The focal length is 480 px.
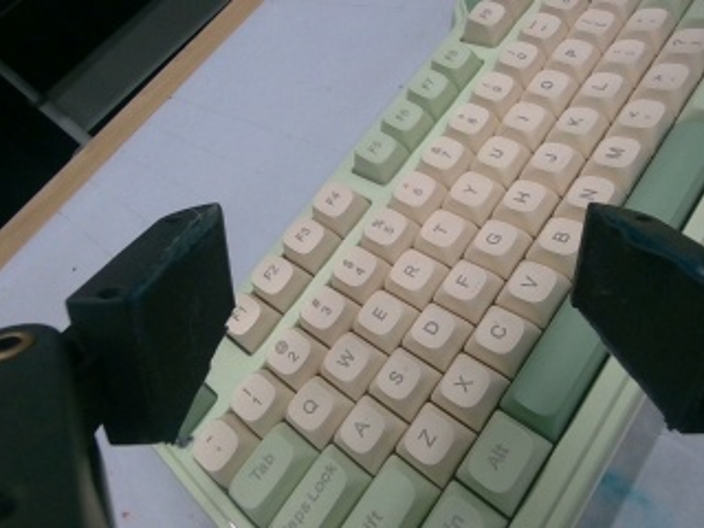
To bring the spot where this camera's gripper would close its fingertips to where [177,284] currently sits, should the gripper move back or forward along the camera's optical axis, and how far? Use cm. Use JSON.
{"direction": "back", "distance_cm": 2.4}

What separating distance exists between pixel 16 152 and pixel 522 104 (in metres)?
1.635

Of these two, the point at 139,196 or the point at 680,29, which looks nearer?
the point at 680,29

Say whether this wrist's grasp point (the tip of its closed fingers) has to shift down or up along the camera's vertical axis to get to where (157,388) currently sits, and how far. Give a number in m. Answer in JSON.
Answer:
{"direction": "down", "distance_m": 0.024}

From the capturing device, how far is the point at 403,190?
0.181 metres

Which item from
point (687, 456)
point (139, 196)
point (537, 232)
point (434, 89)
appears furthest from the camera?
point (139, 196)

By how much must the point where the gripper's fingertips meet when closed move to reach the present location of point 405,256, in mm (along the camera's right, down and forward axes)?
(8, 2, 62)

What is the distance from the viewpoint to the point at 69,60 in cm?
140.6

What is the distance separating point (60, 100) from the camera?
142.3 cm

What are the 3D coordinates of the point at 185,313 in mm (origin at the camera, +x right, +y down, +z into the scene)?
(-29, 9, 86)

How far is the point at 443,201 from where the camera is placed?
0.589 feet

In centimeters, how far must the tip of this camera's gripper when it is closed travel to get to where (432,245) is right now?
6.3

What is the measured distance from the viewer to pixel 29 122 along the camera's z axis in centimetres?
140.6

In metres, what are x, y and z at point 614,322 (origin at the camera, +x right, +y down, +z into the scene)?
(0.051, 0.011, 0.089)

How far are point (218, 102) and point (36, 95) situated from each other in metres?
1.340

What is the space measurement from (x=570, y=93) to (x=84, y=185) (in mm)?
338

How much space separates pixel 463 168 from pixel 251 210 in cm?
13.2

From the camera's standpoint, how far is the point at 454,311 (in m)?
0.156

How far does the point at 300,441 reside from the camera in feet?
0.502

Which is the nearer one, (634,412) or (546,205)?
(634,412)

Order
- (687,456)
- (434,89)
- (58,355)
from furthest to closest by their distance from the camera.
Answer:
(434,89) > (687,456) > (58,355)

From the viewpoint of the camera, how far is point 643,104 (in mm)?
162

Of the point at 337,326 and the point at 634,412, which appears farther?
the point at 337,326

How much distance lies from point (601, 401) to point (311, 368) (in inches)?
3.55

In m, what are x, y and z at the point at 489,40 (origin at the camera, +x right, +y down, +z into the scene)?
(0.063, -0.101, 0.212)

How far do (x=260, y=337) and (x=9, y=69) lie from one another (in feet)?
5.052

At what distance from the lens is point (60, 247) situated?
13.07 inches
